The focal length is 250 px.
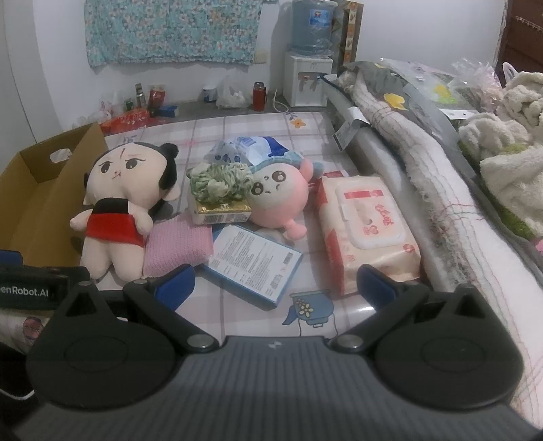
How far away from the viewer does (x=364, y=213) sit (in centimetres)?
32.9

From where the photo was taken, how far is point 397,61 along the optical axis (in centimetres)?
55.6

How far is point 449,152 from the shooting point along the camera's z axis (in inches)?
13.20

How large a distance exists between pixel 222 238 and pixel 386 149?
304mm

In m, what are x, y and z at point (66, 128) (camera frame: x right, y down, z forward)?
(-1.290, -0.491, 1.114)

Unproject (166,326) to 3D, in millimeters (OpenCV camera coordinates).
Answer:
(-31, 33, 61)

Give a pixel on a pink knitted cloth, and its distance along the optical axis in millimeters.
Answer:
(176, 247), 300 millimeters

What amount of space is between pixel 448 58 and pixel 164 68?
7.859 feet

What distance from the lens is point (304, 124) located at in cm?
58.9

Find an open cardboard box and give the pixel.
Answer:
[37,199]

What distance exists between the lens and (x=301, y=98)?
1.650 m

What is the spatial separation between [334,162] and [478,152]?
0.979 ft

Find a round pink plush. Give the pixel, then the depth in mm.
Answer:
(281,196), 335 mm

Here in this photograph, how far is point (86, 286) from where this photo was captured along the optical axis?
0.233 feet

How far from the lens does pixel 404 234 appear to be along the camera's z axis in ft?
0.990

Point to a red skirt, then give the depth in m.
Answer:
(115, 227), 0.288 m

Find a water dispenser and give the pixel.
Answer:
(306, 81)

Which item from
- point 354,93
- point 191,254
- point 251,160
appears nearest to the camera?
point 191,254

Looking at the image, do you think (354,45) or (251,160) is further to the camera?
(354,45)

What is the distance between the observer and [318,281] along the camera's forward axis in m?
0.317

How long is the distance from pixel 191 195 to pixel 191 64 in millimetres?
1663

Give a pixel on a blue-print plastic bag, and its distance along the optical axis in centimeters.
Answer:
[248, 149], 38.2 centimeters

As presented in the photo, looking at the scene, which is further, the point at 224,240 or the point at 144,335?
the point at 224,240
